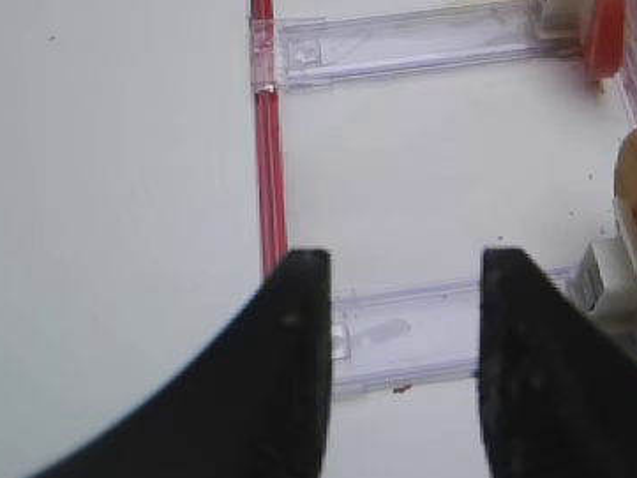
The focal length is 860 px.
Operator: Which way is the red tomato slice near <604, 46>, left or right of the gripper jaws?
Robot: Right.
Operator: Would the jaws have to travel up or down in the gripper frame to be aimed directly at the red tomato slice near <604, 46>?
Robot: Down.
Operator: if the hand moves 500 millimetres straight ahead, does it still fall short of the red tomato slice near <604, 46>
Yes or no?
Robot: No.
